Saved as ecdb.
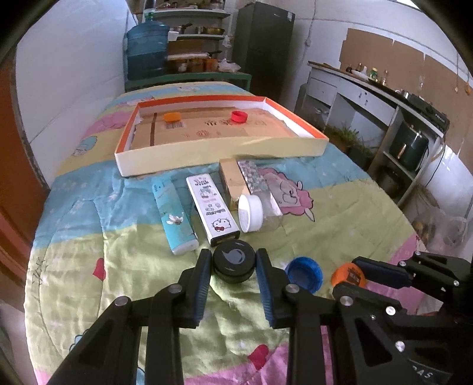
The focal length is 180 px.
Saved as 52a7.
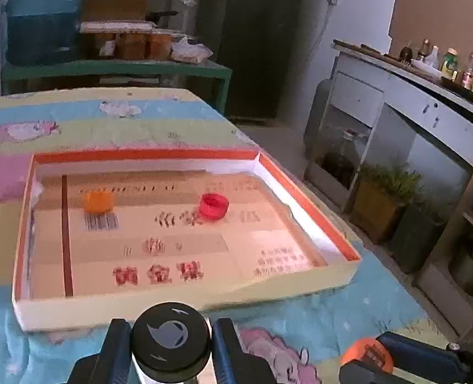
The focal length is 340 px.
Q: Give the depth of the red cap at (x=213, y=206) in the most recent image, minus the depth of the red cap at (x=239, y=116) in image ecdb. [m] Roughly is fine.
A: 0.08 m
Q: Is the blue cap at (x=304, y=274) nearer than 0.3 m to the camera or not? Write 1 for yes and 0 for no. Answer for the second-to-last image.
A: 1
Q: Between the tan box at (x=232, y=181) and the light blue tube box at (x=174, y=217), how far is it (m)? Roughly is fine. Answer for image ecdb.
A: 0.06 m
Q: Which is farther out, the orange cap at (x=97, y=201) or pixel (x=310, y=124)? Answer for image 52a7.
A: pixel (x=310, y=124)
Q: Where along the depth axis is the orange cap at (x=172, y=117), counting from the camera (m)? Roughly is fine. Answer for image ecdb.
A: 0.27 m
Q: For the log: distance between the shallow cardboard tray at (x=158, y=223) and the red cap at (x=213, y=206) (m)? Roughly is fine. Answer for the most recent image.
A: 0.07 m
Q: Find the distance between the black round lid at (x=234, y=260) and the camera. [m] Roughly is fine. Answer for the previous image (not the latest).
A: 0.12 m
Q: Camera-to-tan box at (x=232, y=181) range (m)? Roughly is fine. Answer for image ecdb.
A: 0.17 m
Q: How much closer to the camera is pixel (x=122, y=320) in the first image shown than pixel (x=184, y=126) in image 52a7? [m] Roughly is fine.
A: 0.55 m
